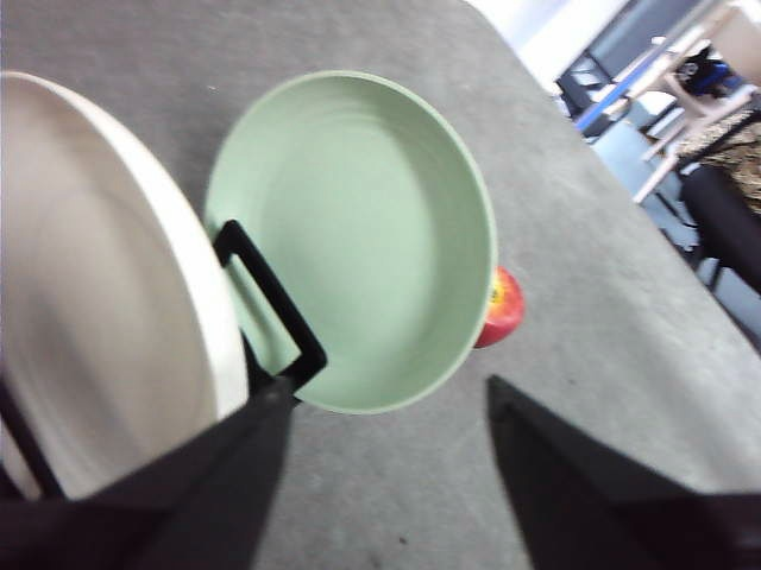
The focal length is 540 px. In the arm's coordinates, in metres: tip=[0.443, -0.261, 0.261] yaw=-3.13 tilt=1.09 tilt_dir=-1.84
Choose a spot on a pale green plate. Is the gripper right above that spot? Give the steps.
Pale green plate: pixel (354, 189)
Going straight down, the gripper lands: below the picture
Error right in the picture ≈ 0.031 m
Error up in the picture ≈ 0.197 m
Picture right, in the arm's axes = (cos(yaw), sin(yaw)) = (cos(-3.13), sin(-3.13)) = (-1.000, -0.012)
Picture up, in the arm's axes = (-sin(yaw), cos(yaw)) = (0.012, -1.000)
Move = error right × picture right + error up × picture up = 0.031 × (-1.000, -0.012) + 0.197 × (0.012, -1.000) = (-0.029, -0.197) m
Goal = tip + move = (0.443, -0.261) + (-0.029, -0.197) = (0.414, -0.458) m
Distance to move = √((-0.029)² + (-0.197)²) = 0.199 m
Lined up (within 0.02 m)? 0.199 ≥ 0.02, so no
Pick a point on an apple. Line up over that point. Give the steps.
Apple: pixel (505, 303)
Going straight down, the gripper lands: below the picture
Error right in the picture ≈ 0.193 m
Error up in the picture ≈ 0.205 m
Picture right, in the arm's axes = (cos(yaw), sin(yaw)) = (cos(-3.13), sin(-3.13)) = (-1.000, -0.012)
Picture up, in the arm's axes = (-sin(yaw), cos(yaw)) = (0.012, -1.000)
Move = error right × picture right + error up × picture up = 0.193 × (-1.000, -0.012) + 0.205 × (0.012, -1.000) = (-0.191, -0.207) m
Goal = tip + move = (0.443, -0.261) + (-0.191, -0.207) = (0.252, -0.468) m
Distance to move = √((-0.191)² + (-0.207)²) = 0.282 m
Lined up before moving (within 0.02 m)? 0.282 ≥ 0.02, so no
